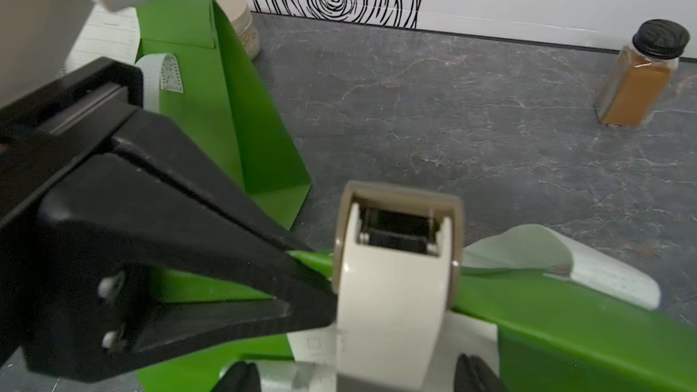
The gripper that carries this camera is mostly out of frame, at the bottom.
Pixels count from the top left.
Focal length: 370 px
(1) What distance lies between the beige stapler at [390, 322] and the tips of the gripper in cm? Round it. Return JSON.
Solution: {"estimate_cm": 2}
